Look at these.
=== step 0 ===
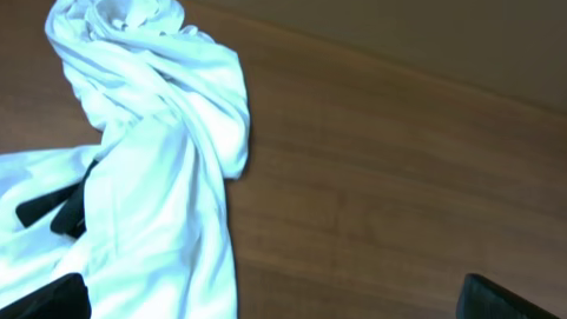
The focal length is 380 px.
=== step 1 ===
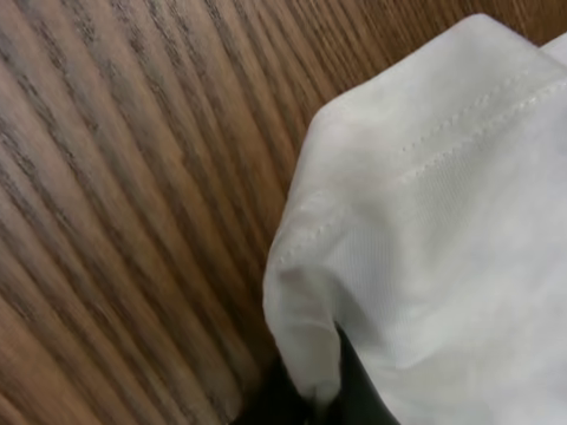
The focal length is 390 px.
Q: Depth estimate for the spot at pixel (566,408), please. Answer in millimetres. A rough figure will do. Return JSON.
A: {"answer_mm": 119}
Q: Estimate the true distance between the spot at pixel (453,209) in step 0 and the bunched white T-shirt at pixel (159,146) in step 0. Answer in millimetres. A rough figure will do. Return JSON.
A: {"answer_mm": 333}
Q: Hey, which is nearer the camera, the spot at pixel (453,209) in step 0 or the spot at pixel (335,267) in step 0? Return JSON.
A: {"answer": "spot at pixel (335,267) in step 0"}
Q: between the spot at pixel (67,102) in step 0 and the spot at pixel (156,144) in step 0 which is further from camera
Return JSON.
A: {"answer": "spot at pixel (67,102) in step 0"}
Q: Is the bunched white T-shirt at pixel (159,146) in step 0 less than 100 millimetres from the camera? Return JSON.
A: {"answer": false}
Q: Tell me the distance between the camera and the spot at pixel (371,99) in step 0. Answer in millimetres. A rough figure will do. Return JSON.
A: {"answer_mm": 530}
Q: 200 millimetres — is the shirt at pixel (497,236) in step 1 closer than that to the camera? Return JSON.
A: {"answer": true}
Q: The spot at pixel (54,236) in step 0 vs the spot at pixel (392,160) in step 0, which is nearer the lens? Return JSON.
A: {"answer": "spot at pixel (54,236) in step 0"}
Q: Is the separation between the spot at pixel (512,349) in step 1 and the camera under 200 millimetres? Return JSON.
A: {"answer": true}
